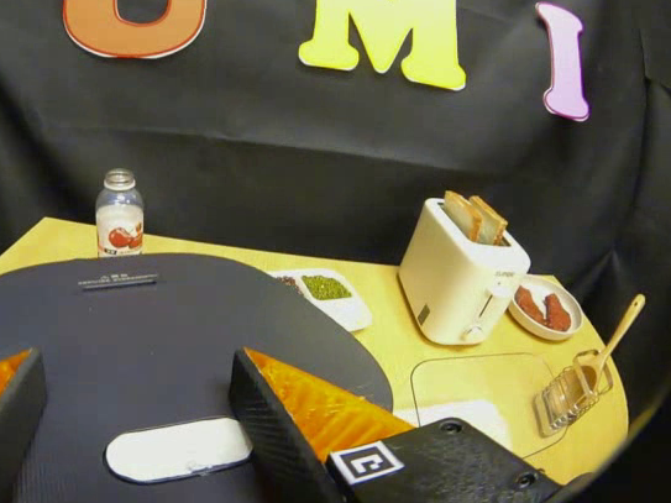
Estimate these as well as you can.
Comparing the spot at [37, 6] and the spot at [14, 184], the smaller distance from the camera belongs to the spot at [37, 6].
Comparing the spot at [331, 365] and the spot at [399, 171], the smaller distance from the camera belongs to the spot at [331, 365].
Comparing the spot at [241, 150] and the spot at [116, 274], the smaller distance from the camera belongs to the spot at [116, 274].
From where the picture was taken, the spot at [440, 103] is about 70.0 centimeters away.
In the real scene, the spot at [116, 274] and the spot at [399, 171] are separated by 61.0 centimeters, point to point.
The distance from the spot at [241, 150] to the spot at [14, 184] is 46.0 centimeters.
